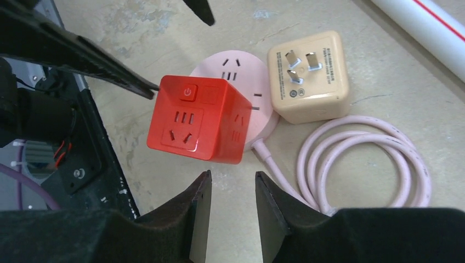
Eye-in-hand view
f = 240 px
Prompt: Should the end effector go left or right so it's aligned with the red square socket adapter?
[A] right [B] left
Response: [B] left

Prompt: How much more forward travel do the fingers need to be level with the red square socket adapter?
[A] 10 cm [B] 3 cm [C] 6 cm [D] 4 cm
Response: [D] 4 cm

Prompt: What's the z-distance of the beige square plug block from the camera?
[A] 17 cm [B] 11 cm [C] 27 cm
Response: [A] 17 cm

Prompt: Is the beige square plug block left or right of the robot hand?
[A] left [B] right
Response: [B] right

